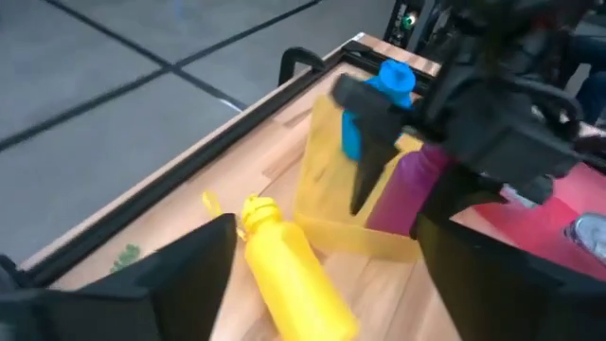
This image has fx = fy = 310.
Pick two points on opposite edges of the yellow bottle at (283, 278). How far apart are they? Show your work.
Real span ≈ 6.5 cm
Endpoints: (261, 292), (316, 259)
Apparent span = sqrt((316 - 261)^2 + (292 - 259)^2) = 64 px
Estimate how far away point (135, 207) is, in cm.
38.4
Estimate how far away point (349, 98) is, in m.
0.210
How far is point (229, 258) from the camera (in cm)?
9.7
